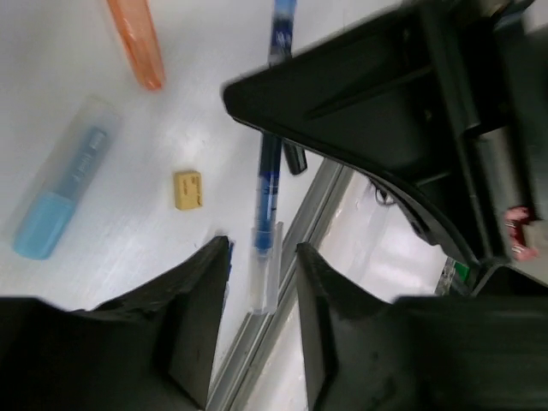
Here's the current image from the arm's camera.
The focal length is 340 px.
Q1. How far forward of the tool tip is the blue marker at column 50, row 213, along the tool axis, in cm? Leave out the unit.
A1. 5.8

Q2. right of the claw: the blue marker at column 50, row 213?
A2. no

